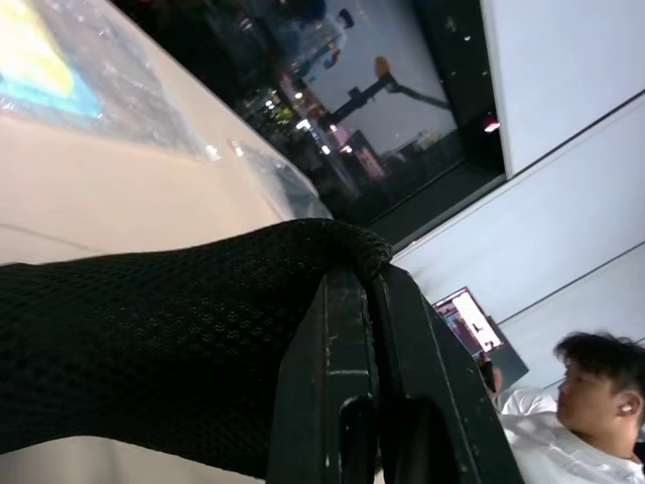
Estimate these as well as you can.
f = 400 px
What's the range from the camera to the black drawstring pouch at [151, 342]? -> 9 cm
Compute the depth of the spot at pixel [111, 308] in camera coordinates. -> 10 cm
quick check: the spot at pixel [131, 351] or the spot at pixel [210, 153] closer to cam? -> the spot at pixel [131, 351]
Say the depth of the spot at pixel [147, 165]. -> 30 cm
how far behind the spot at pixel [356, 285], depth-wise, is the spot at pixel [217, 145]? -> 39 cm
Depth to the spot at pixel [395, 317], please. -> 7 cm
